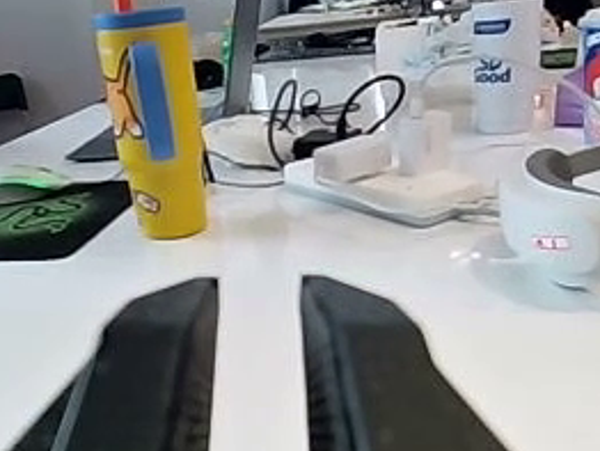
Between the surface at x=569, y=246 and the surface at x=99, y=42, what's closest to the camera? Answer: surface at x=569, y=246
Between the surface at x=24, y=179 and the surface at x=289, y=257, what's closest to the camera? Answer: surface at x=289, y=257
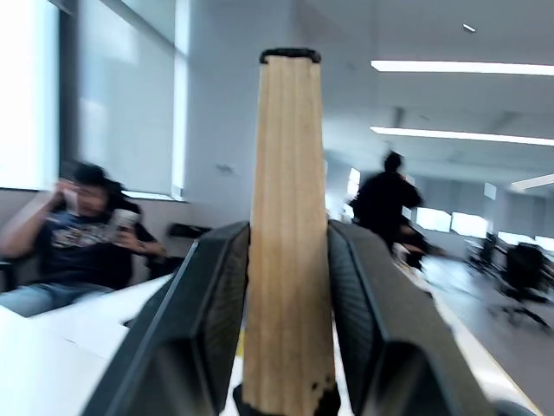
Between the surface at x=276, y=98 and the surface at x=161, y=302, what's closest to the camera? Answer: surface at x=161, y=302
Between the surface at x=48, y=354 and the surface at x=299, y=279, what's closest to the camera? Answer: surface at x=299, y=279
